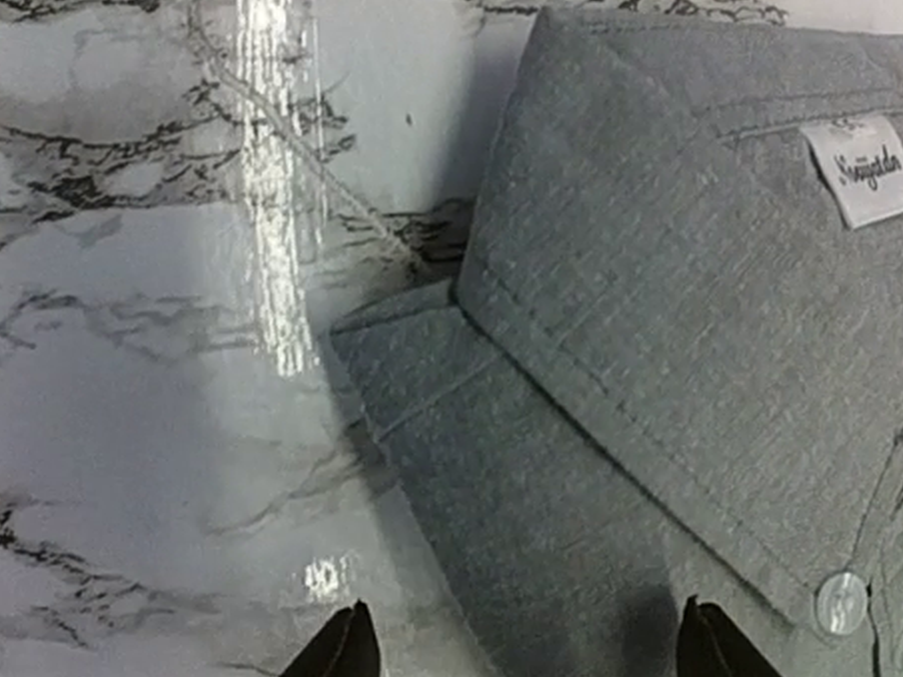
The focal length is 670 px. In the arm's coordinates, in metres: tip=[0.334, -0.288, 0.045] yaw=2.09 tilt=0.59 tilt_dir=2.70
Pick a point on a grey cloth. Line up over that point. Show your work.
Grey cloth: pixel (658, 402)
Spot straight below the gripper: (509, 622)
Error right in the image ≈ 0.023 m
Error up in the image ≈ 0.035 m
Image right, in the arm's axes = (cos(yaw), sin(yaw)) = (cos(2.09), sin(2.09)) = (-0.496, 0.868)
Image up, in the arm's axes = (-sin(yaw), cos(yaw)) = (-0.868, -0.496)
Move = error right · image right + error up · image up = 0.023 · (-0.496, 0.868) + 0.035 · (-0.868, -0.496) = (-0.042, 0.003) m
Target = tip + move = (0.334, -0.288) + (-0.042, 0.003) = (0.292, -0.285) m
Distance to move = √((-0.042)² + 0.003²) = 0.042 m
Already lined up (within 0.02 m)? 0.042 ≥ 0.02, so no
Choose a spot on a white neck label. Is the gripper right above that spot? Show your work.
White neck label: pixel (862, 158)
Spot straight below the gripper: (509, 622)
Error right in the image ≈ 0.081 m
Error up in the image ≈ 0.076 m
Image right, in the arm's axes = (cos(yaw), sin(yaw)) = (cos(2.09), sin(2.09)) = (-0.496, 0.868)
Image up, in the arm's axes = (-sin(yaw), cos(yaw)) = (-0.868, -0.496)
Move = error right · image right + error up · image up = 0.081 · (-0.496, 0.868) + 0.076 · (-0.868, -0.496) = (-0.106, 0.033) m
Target = tip + move = (0.334, -0.288) + (-0.106, 0.033) = (0.228, -0.255) m
Distance to move = √((-0.106)² + 0.033²) = 0.111 m
Lined up (within 0.02 m)? 0.111 ≥ 0.02, so no
